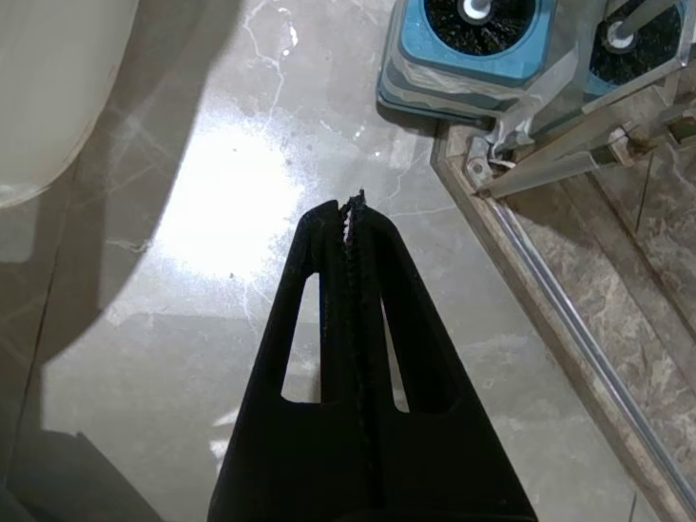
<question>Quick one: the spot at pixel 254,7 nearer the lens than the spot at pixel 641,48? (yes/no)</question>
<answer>No.</answer>
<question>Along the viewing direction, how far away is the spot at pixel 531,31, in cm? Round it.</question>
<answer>About 42 centimeters.</answer>
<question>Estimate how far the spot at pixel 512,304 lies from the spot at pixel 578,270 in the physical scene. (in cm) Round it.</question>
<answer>About 6 centimeters.</answer>
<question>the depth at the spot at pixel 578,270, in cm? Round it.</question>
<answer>About 52 centimeters.</answer>
